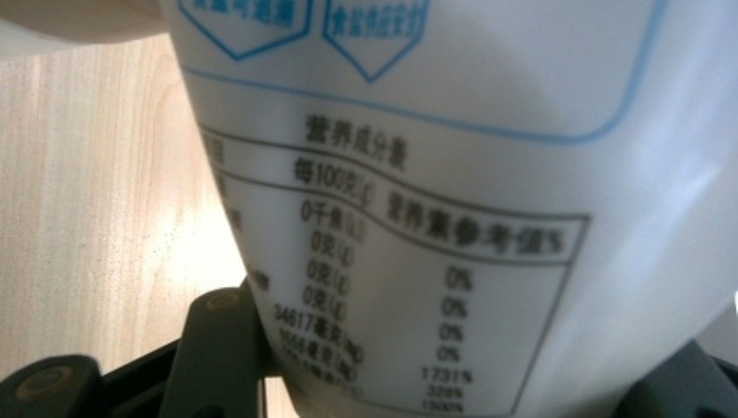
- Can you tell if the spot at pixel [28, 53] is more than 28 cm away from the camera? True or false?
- false
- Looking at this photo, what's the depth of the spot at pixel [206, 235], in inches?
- 8.3 in
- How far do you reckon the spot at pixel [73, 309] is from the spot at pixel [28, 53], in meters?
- 0.087 m
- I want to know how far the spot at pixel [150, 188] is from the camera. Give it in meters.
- 0.173 m
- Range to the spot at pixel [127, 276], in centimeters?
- 15.4 cm
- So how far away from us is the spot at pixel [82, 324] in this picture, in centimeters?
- 13.2 cm
